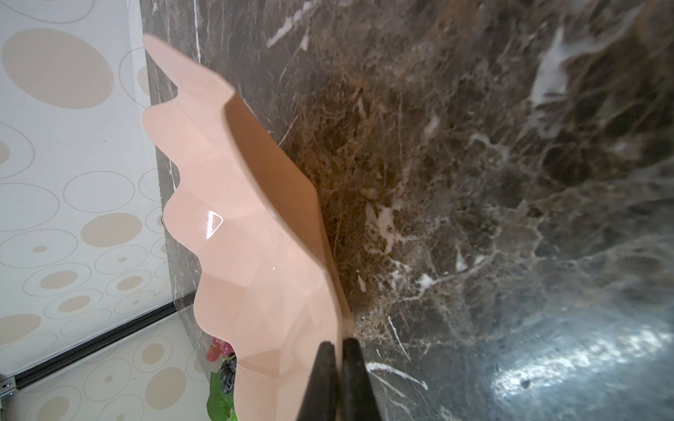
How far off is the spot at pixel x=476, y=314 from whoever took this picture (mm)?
Roughly 117 millimetres.
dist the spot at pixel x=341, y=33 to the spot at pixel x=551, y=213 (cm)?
Roughly 12.1 centimetres.
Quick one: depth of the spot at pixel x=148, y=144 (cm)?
Roughly 49.1 centimetres.
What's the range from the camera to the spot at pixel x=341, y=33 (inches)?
Roughly 5.1 inches.
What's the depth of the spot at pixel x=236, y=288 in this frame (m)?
Roughly 0.253 metres.
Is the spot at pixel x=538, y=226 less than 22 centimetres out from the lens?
Yes.
